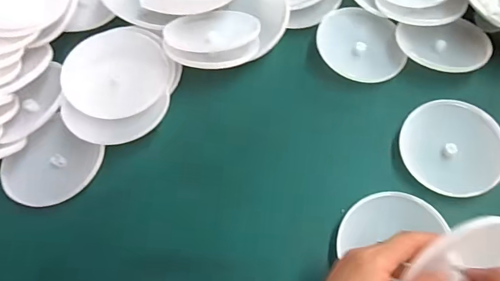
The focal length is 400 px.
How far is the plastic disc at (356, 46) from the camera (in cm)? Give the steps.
Endpoints: (316, 47), (400, 48)
Actual size ≈ 10.5 cm
Apparent size = √((400 - 316)² + (48 - 47)²) = 84 px
Distance = focal length × actual size / apparent size = 400 × 10.5 / 84 = 50.0 cm
